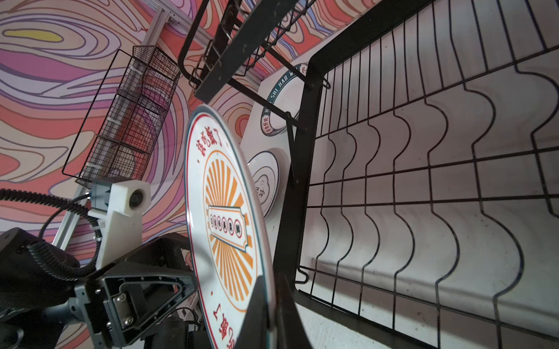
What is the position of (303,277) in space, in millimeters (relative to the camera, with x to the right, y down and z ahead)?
(54, 148, 299)

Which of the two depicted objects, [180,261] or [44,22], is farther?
[44,22]

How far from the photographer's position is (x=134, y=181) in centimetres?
21.7

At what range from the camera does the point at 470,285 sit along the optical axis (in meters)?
0.17

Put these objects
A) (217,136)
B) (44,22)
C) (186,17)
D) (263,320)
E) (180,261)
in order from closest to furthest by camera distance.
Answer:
(263,320)
(217,136)
(180,261)
(44,22)
(186,17)

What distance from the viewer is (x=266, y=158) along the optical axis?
53.2 cm

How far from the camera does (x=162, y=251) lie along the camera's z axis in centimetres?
24.1

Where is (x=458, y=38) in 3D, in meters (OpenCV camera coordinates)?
(0.227, -0.152, 0.233)

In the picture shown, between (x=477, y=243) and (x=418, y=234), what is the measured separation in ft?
0.14

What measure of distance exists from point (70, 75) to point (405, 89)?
0.78 m

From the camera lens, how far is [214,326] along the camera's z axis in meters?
0.17

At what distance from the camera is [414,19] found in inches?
11.39

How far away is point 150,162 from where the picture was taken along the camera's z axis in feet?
2.10

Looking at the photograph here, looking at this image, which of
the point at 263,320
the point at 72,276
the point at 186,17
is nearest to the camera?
the point at 263,320

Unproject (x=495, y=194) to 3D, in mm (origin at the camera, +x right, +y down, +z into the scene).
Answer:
(200, 16, 171)

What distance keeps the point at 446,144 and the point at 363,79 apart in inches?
6.77

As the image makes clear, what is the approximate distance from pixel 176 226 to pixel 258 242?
709mm

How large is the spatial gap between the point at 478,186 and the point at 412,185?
0.05 meters

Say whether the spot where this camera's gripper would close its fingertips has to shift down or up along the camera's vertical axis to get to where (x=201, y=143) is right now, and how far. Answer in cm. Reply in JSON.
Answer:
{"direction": "up", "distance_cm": 7.5}

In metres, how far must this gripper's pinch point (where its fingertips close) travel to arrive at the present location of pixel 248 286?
0.03

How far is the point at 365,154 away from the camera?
27.7 cm

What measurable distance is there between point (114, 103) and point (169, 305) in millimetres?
589

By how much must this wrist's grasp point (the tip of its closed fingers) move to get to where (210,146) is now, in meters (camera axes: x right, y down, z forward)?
(-0.043, -0.070, 0.056)

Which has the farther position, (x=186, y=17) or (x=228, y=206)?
(x=186, y=17)

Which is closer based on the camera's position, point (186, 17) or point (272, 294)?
point (272, 294)

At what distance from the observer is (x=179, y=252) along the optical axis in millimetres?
247

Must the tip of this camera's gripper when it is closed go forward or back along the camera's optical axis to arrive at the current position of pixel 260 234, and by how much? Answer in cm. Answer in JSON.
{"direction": "back", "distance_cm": 2.1}
